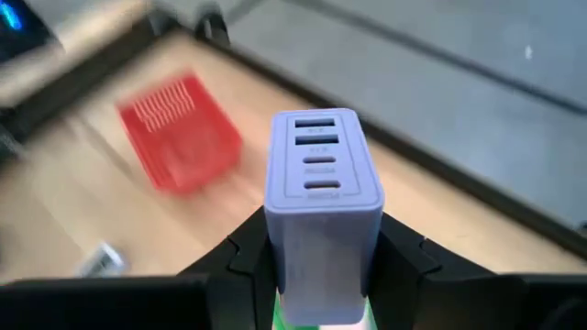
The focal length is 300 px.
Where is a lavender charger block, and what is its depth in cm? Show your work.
Location: (323, 198)
Edge pixels: (265, 217), (382, 217)
Size in pixels = 382 - 265 = 117 px
Actual size ~ 2.7 cm
Depth = focal length * actual size / size in pixels = 300 * 2.7 / 117 = 6.9 cm
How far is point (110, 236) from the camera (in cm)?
36.7
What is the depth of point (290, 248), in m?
0.07
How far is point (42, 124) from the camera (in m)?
0.45
